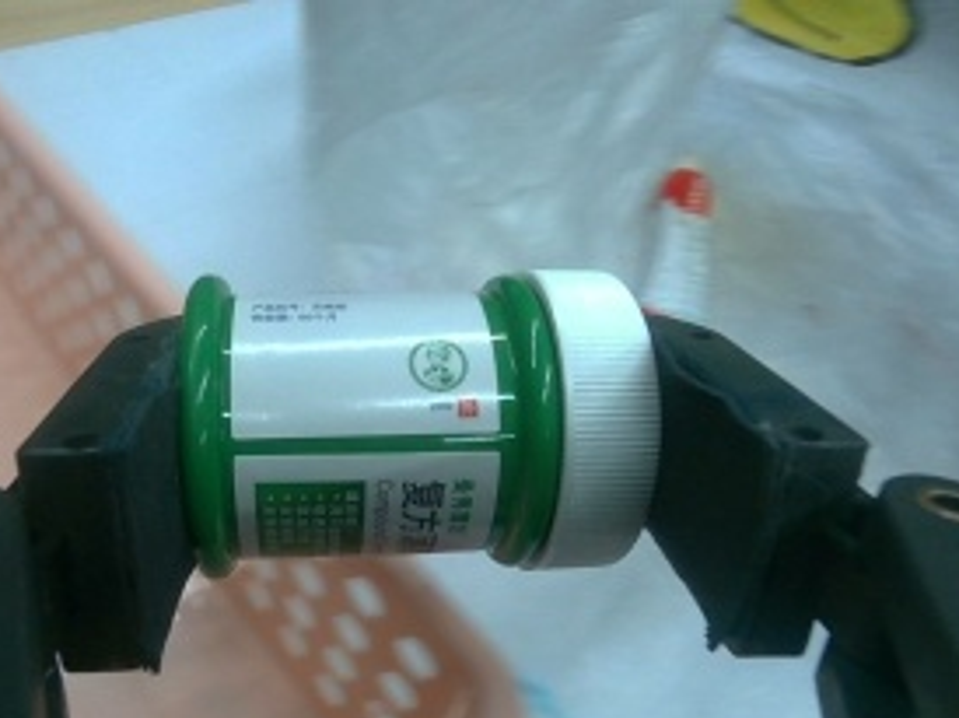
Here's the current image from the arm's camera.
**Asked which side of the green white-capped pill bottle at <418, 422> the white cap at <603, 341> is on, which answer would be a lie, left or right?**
left

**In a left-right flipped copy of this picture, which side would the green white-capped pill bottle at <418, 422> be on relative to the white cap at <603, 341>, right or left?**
right

